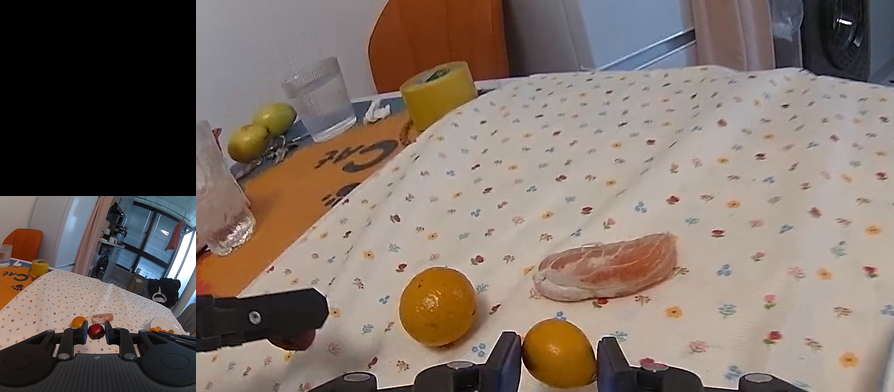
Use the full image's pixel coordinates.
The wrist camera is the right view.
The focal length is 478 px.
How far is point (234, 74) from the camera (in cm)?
94.8
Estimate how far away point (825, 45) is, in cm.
139.4
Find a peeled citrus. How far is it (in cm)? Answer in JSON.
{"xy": [608, 268], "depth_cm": 22.1}
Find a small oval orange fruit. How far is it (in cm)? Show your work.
Location: (560, 353)
Endpoints: (558, 319), (562, 389)
Span in pixels = √((562 − 558)² + (389 − 319)²) = 70 px
Real span ≈ 2.1 cm
Depth = focal length × real span / span in pixels = 478 × 2.1 / 70 = 14.3 cm
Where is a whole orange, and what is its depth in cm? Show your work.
Location: (438, 306)
Endpoints: (438, 267), (438, 347)
Span in pixels = 347 − 267 = 80 px
Real span ≈ 3.9 cm
Depth = focal length × real span / span in pixels = 478 × 3.9 / 80 = 23.3 cm
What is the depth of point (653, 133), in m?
0.356
